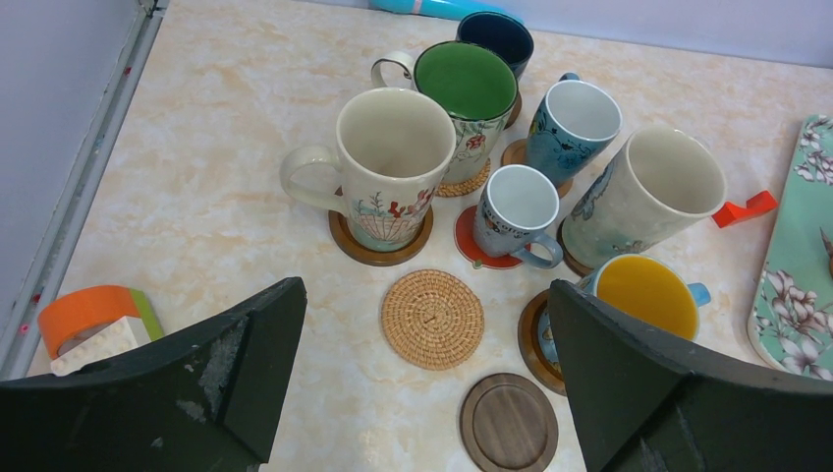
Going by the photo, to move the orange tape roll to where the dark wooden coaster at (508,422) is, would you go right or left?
right
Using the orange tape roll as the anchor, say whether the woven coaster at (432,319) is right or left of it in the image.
right
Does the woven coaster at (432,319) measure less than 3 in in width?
no
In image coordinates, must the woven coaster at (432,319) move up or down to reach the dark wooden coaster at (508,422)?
down
